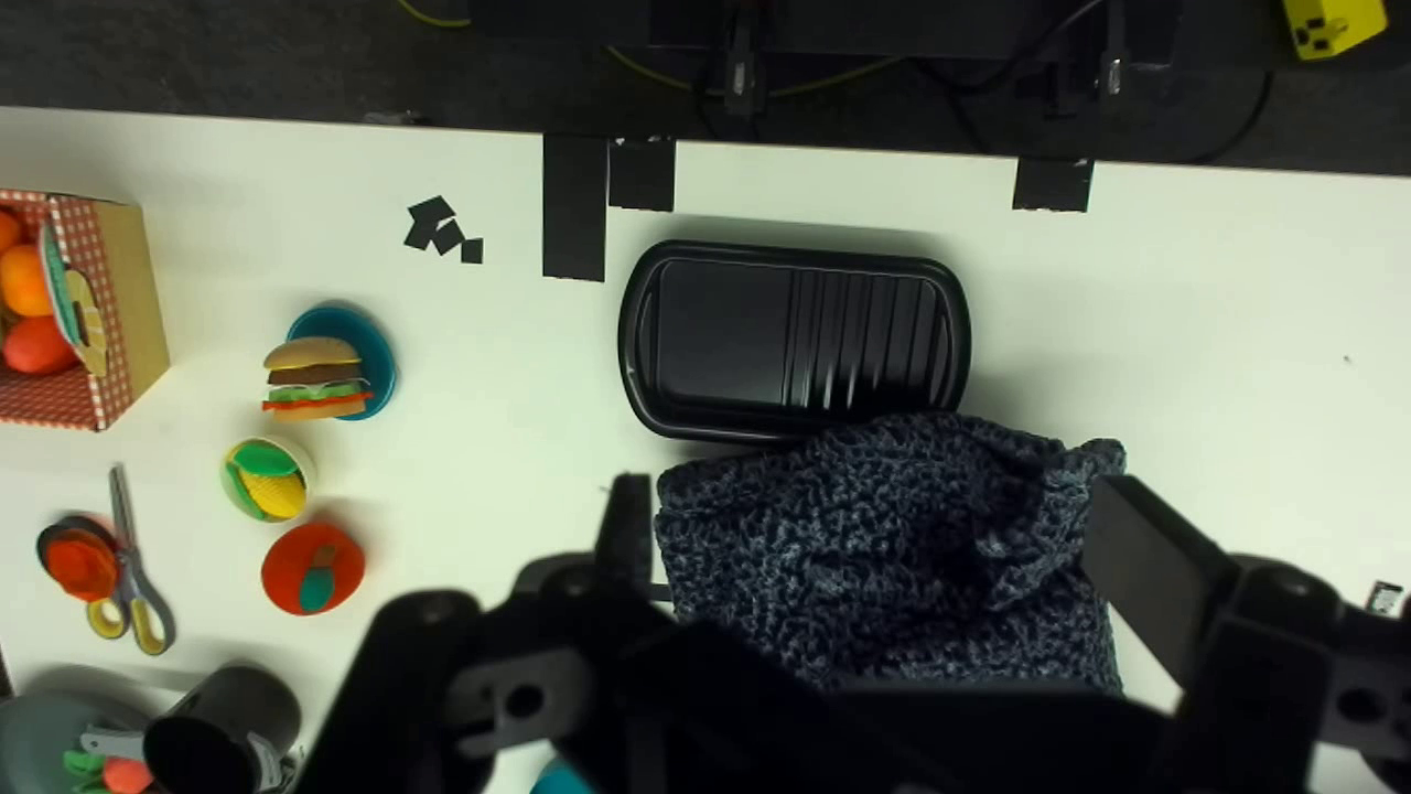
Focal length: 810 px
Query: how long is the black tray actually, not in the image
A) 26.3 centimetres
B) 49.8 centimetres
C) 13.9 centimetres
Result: A)
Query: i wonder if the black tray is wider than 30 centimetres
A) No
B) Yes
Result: A)
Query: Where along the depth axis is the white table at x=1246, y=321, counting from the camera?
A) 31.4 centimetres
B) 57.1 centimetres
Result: B)
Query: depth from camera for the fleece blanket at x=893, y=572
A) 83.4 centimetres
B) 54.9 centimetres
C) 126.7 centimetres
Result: B)
